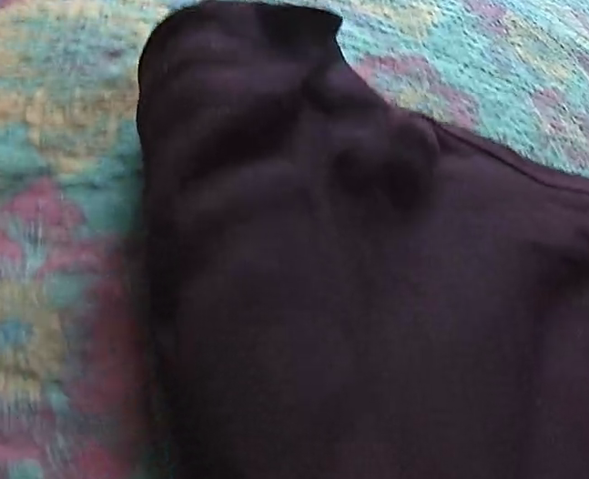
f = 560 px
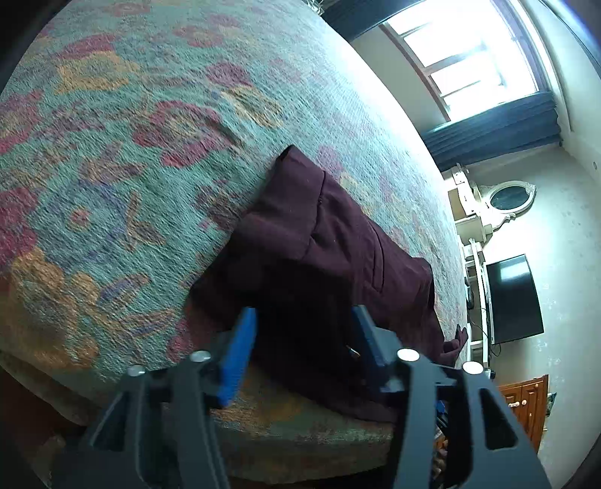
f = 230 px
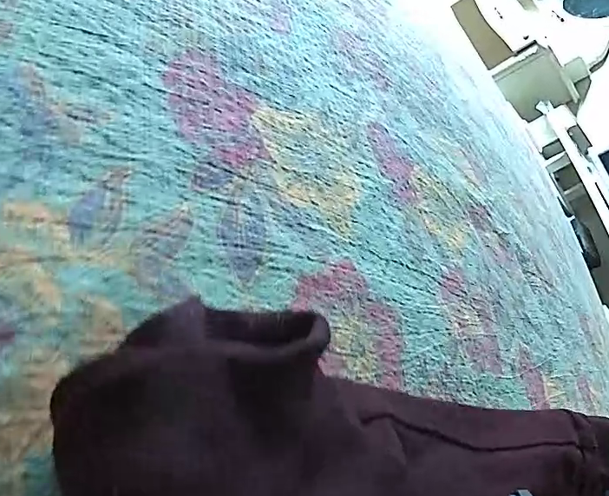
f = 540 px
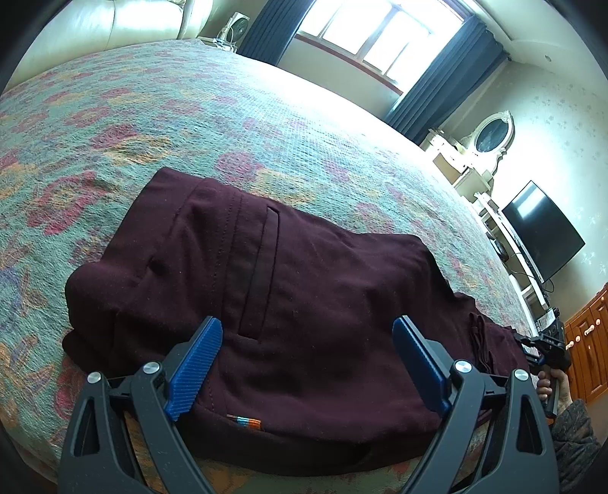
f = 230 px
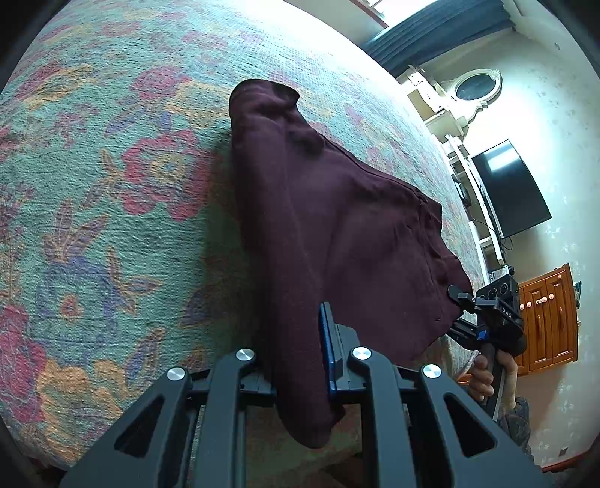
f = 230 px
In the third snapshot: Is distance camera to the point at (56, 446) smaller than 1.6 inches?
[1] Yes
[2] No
[2]

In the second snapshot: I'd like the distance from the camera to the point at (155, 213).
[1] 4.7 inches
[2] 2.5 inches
[1]

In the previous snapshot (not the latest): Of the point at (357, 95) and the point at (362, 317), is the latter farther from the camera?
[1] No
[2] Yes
[1]

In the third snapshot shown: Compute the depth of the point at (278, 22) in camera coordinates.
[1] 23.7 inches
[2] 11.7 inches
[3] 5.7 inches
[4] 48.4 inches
[2]

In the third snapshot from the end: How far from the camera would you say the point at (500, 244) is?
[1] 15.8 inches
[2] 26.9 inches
[1]

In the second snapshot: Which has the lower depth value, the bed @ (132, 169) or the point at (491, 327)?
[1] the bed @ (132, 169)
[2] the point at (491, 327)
[1]

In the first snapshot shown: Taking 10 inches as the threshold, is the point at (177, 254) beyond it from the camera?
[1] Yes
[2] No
[2]

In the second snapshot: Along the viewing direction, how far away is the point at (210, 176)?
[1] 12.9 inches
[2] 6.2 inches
[2]

